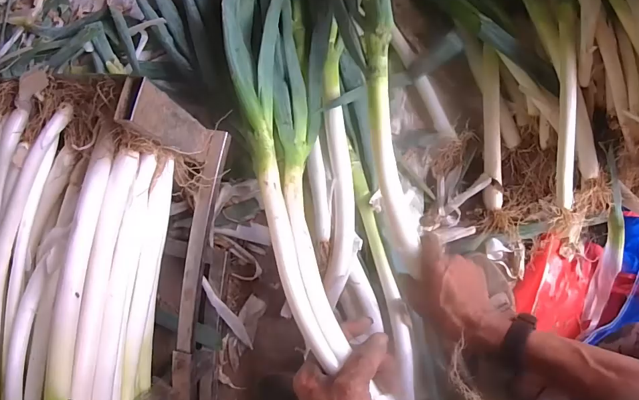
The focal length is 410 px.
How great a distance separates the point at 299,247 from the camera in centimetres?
39.0

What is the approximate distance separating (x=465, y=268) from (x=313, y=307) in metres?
0.181

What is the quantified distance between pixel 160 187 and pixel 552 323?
624mm

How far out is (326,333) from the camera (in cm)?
34.0

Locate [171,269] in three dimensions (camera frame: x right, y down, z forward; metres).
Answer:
(-0.256, 0.108, 0.661)

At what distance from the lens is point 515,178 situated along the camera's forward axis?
610 mm

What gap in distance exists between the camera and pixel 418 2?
666 millimetres

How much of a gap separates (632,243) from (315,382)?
58.2 centimetres

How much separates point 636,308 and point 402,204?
1.544ft

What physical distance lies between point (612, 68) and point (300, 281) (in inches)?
20.39

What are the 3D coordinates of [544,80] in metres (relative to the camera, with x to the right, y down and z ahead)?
(0.332, -0.193, 0.543)

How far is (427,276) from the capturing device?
428mm

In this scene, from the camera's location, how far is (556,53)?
0.508 metres

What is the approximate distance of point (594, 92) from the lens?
1.646 ft

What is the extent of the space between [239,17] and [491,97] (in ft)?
1.402

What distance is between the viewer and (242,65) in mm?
556

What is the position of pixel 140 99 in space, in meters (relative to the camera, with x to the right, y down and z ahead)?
(-0.157, -0.085, 0.323)

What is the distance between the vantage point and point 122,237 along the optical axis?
15.36 inches
